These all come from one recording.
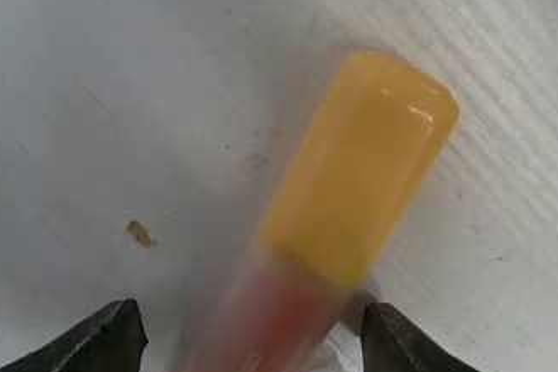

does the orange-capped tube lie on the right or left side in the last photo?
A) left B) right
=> B
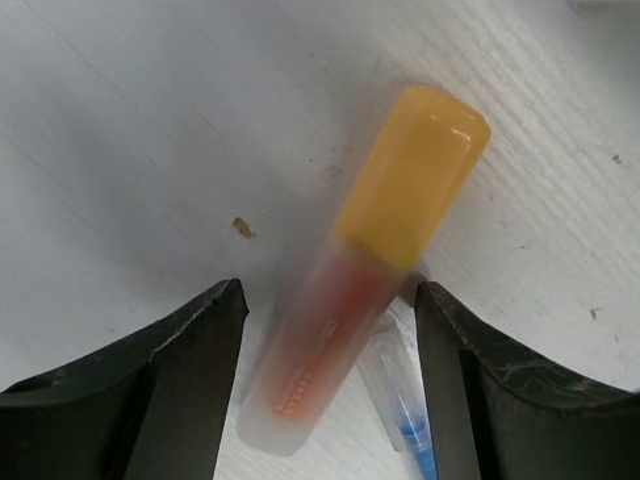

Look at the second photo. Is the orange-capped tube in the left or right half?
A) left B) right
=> B
